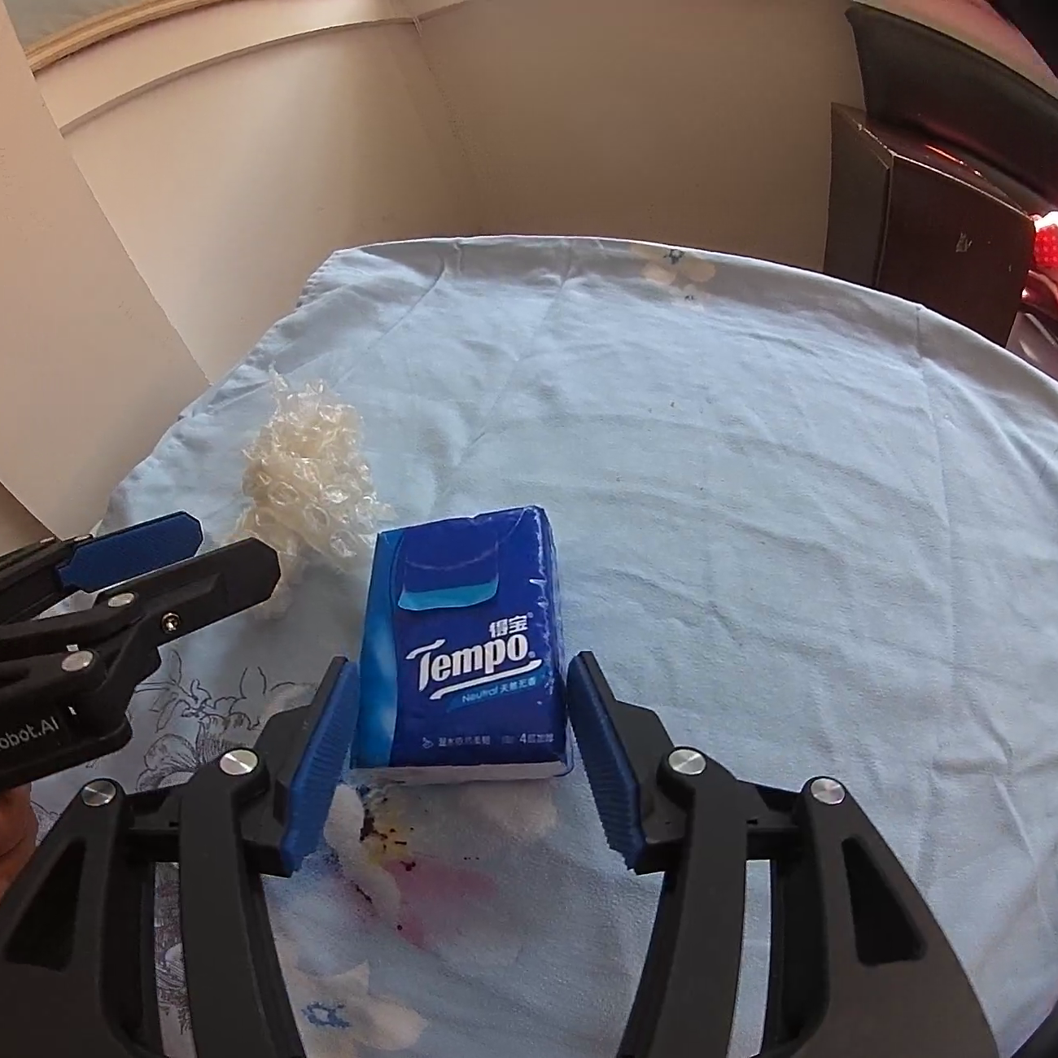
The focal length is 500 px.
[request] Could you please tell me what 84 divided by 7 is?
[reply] 84 divided by 7 is 12.
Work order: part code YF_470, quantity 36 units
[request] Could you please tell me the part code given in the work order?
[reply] YF_470
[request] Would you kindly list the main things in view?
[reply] A Tempo pack, two black grippers, a crumpled translucent bundle, a floral cloth, pale walls and dark furniture.
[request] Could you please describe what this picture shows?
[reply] A black gripper with blue pads is positioned around a blue Tempo pack on a light blue floral cloth, with a second gripper and a crumpled clear bundle to the left.
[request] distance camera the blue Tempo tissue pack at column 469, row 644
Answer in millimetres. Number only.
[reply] 125
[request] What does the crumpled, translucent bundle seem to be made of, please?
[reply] Thin clear plastic
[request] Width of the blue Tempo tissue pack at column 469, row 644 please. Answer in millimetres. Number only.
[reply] 53
